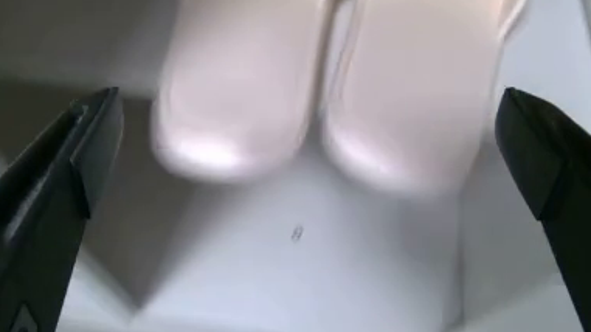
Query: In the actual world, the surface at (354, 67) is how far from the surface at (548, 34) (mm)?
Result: 126
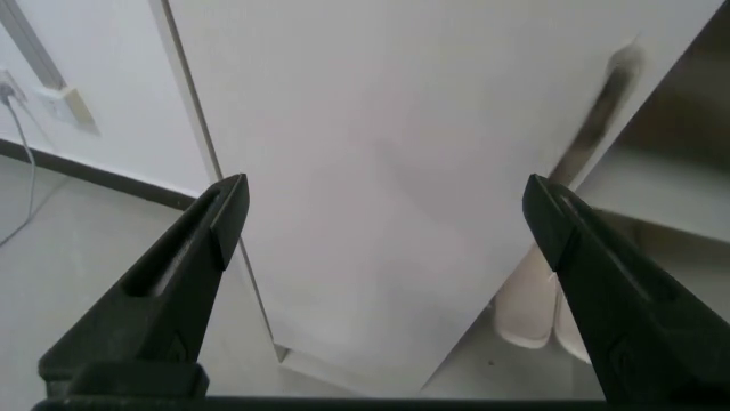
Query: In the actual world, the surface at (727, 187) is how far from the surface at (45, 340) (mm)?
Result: 1124
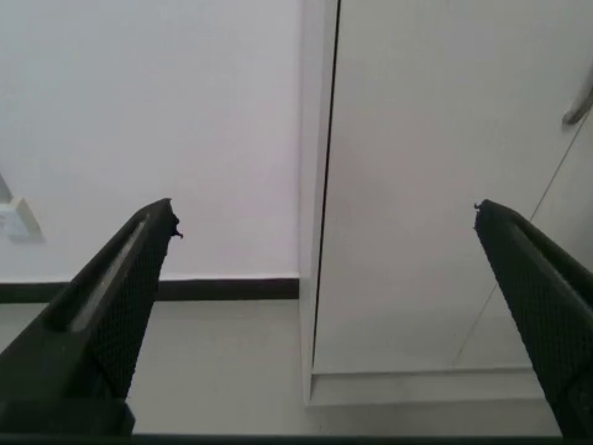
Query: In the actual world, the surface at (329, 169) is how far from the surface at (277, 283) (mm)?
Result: 520
